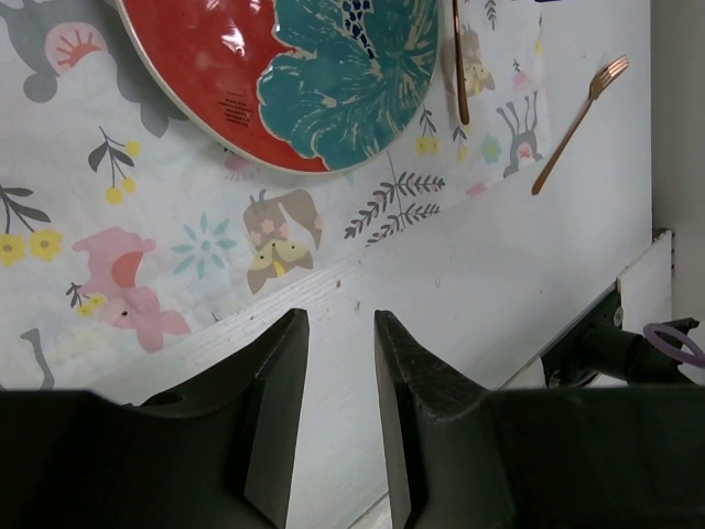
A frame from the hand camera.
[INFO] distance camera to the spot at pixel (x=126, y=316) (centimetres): 23.4
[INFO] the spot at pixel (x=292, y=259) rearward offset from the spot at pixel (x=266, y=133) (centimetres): 4.2
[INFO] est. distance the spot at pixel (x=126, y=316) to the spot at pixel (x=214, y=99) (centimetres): 12.7
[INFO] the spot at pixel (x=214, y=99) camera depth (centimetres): 23.0
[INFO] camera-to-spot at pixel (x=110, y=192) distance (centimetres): 21.8
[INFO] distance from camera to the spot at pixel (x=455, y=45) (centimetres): 35.1
